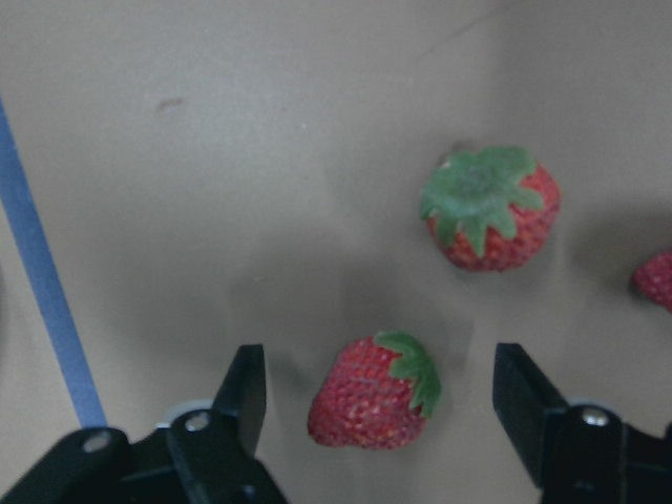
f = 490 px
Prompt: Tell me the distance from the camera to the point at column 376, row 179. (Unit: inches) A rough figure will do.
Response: about 5 in

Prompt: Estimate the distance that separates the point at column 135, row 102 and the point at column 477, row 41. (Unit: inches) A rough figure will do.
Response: about 4 in

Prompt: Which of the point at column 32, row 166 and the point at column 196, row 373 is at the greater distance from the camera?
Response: the point at column 196, row 373

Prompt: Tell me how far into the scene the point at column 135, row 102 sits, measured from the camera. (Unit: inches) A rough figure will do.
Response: about 5 in

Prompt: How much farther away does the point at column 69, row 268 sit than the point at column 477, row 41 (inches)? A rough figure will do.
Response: about 1 in

